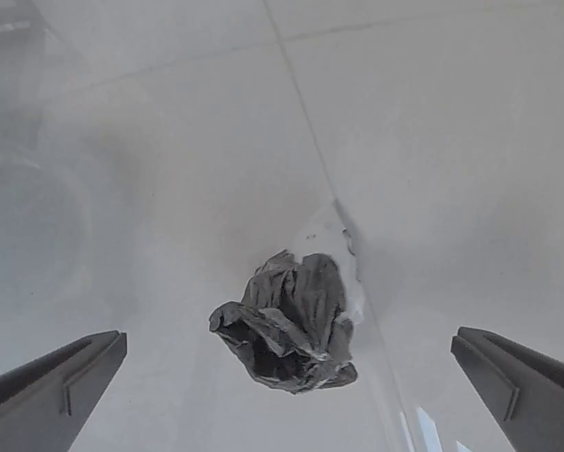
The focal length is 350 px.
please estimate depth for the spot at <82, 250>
approx. 27.4 centimetres

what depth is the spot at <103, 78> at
approx. 28.1 centimetres

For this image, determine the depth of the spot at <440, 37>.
approx. 32.2 centimetres

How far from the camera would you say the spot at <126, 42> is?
approx. 28.5 centimetres

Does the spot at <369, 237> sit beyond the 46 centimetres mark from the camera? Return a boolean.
false

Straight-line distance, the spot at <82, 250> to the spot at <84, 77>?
approx. 15.4 centimetres

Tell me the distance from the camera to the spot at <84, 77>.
approx. 27.9 centimetres

